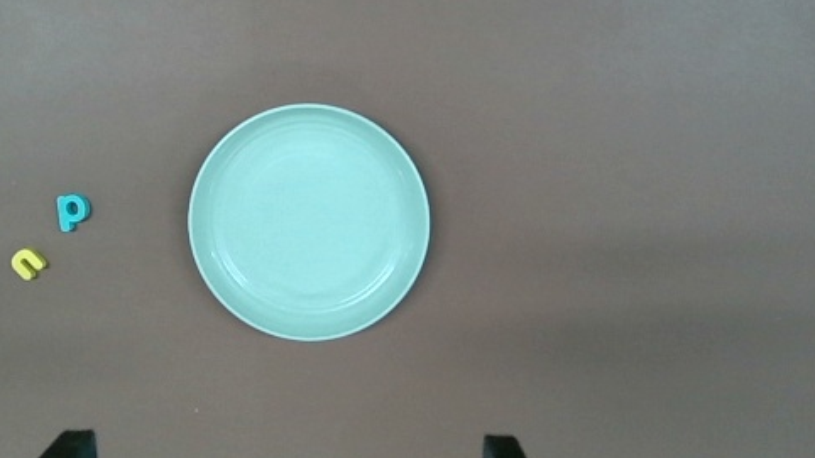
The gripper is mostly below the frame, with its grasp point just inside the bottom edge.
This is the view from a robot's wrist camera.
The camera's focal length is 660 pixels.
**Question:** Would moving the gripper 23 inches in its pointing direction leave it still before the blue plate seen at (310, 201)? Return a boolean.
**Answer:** False

